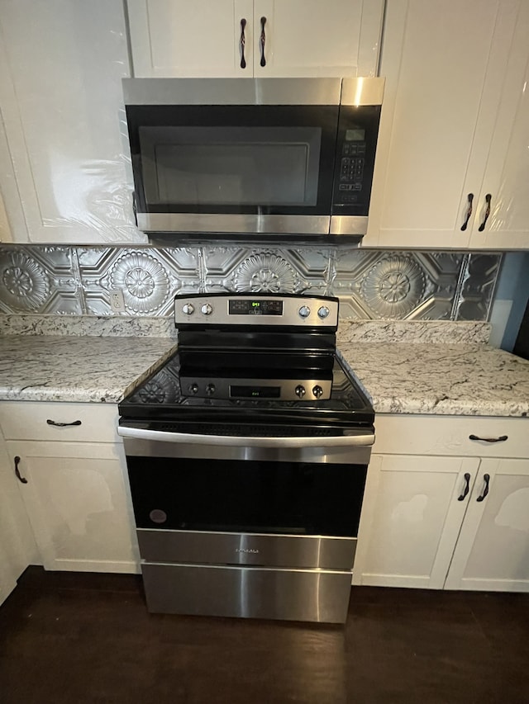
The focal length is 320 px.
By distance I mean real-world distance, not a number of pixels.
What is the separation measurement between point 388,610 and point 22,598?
1525 mm

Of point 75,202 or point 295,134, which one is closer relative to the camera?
point 295,134

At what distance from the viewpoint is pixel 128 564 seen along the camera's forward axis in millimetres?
1353

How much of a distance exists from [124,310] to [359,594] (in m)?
1.71

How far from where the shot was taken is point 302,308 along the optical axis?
56.7 inches

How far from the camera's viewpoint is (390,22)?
3.33 ft

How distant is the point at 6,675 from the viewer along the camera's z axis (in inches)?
44.1

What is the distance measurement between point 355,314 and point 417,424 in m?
0.68

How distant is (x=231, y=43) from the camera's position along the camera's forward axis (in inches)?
41.2

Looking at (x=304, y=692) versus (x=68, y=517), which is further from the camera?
(x=68, y=517)

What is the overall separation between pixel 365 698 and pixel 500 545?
72cm

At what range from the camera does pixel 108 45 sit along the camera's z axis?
1074 mm

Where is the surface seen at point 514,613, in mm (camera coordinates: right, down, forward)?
(1027, 1076, 1330)

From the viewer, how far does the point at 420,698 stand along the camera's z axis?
1.08 meters

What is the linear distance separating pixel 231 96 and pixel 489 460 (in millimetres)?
1482

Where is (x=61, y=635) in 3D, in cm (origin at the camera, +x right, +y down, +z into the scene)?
(-77, 108, 124)

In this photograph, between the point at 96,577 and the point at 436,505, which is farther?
the point at 96,577

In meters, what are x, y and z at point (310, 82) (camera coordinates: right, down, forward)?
(0.14, -0.83, 1.00)

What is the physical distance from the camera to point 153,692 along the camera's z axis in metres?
1.08

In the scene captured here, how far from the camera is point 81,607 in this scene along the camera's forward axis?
1330 mm

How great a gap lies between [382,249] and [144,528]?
151 centimetres
